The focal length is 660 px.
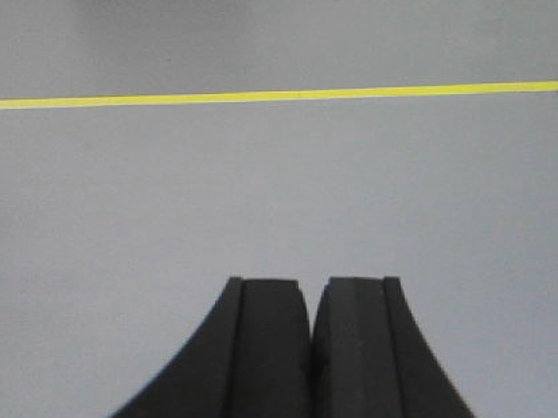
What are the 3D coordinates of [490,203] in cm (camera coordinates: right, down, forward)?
(47.6, -1.2, 148.5)

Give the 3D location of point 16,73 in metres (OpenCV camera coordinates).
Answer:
(-0.850, -0.444, 2.196)

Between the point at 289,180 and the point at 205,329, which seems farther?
the point at 289,180

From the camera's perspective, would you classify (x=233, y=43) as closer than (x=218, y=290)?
No

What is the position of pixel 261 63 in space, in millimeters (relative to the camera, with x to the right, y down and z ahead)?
(-58, -469, 2123)

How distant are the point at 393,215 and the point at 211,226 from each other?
40.7 centimetres

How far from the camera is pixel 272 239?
1456 millimetres

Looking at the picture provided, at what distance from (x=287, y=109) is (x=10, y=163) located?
746 mm

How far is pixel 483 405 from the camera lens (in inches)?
43.25

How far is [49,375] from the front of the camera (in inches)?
48.66

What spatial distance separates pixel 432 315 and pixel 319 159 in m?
0.563

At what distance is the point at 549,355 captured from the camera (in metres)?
1.161

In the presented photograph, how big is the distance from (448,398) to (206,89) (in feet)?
6.425

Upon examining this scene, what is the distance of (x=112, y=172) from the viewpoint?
1.709m

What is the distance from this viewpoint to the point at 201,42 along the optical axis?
2.281m

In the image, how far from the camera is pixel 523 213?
57.12 inches

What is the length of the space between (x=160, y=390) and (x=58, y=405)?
1.171m

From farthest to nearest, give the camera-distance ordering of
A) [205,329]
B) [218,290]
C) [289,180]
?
[289,180]
[218,290]
[205,329]

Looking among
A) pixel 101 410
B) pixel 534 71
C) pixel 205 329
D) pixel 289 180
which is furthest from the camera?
pixel 534 71

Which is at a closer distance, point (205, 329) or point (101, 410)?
point (205, 329)

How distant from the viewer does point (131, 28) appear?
2.411m

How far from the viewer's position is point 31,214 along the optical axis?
1.601 metres

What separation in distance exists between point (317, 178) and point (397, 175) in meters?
0.193
